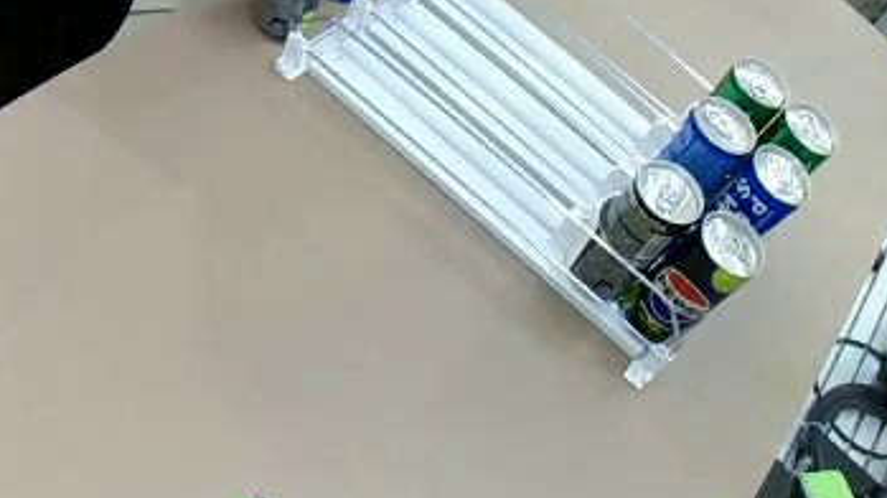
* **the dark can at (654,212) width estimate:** 52 mm
